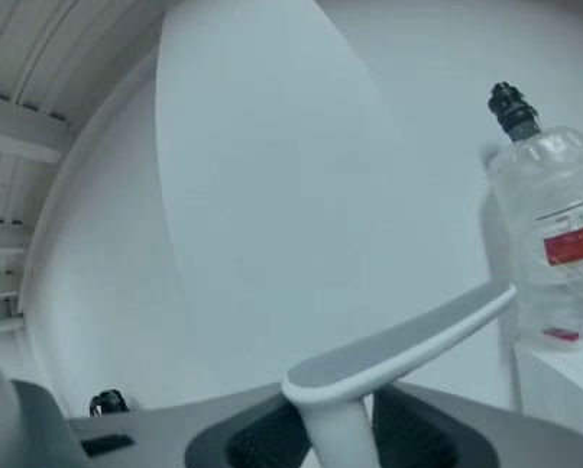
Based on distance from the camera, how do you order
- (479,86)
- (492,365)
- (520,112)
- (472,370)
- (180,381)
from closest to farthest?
(472,370) → (520,112) → (492,365) → (479,86) → (180,381)

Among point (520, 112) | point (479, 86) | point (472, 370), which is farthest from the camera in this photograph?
point (479, 86)

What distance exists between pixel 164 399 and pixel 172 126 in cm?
113.0

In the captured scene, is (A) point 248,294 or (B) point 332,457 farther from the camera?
(A) point 248,294

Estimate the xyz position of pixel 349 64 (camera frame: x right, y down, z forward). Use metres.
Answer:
(0.098, -0.347, 0.381)

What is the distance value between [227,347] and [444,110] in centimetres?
84.1

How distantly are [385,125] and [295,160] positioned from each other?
6.68 inches

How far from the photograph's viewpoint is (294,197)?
1.273 ft

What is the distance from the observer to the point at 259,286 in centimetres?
39.7

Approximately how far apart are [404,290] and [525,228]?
1.008 feet

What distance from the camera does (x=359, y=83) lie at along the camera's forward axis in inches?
14.48

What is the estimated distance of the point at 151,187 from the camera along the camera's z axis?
93.9cm

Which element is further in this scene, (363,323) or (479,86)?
(479,86)

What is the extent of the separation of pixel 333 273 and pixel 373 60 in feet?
2.417

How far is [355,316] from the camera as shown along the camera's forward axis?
12.82 inches

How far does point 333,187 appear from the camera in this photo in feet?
1.190

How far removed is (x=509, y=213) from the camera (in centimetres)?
32.4

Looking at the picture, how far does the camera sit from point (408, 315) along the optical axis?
29.3cm

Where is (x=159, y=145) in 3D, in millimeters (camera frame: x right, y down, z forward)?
(-362, -240, 566)

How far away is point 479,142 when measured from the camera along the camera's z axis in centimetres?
46.3

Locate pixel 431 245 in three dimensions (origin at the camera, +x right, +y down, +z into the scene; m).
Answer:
(0.215, 0.014, 0.291)

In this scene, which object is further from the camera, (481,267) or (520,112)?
(481,267)

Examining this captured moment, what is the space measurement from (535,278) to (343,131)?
49.2 cm
